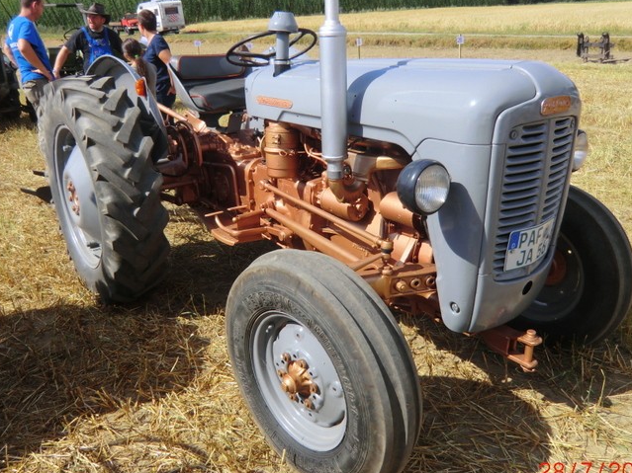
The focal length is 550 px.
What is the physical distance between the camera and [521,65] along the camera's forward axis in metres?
1.88

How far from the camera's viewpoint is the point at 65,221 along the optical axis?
3461 mm

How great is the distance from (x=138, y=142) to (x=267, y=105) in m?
0.66

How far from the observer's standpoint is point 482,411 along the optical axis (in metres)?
2.33

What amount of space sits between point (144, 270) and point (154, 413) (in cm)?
81

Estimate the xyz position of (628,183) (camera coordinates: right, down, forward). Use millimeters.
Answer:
(2816, -481, 4918)

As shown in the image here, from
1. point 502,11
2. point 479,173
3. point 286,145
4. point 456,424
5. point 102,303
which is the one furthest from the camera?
point 502,11

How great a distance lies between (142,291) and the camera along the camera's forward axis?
2983mm

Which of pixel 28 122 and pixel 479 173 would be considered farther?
pixel 28 122

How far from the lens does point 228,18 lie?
140 ft

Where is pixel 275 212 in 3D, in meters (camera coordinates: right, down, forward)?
(-0.21, -0.12, 2.78)

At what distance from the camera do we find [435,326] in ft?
9.67

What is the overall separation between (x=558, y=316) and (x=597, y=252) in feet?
1.22

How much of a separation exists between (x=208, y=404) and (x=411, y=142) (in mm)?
1418

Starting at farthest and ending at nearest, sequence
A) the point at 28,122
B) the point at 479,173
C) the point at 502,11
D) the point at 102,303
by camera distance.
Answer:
the point at 502,11
the point at 28,122
the point at 102,303
the point at 479,173

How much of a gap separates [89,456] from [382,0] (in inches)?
2104

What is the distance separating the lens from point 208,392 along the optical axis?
248 centimetres

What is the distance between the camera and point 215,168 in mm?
3437

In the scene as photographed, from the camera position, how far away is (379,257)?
205cm

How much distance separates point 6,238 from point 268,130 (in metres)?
2.56

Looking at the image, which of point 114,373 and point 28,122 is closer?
point 114,373

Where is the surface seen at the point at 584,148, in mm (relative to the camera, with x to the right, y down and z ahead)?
(1088, -357, 2216)

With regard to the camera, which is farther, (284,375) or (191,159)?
(191,159)
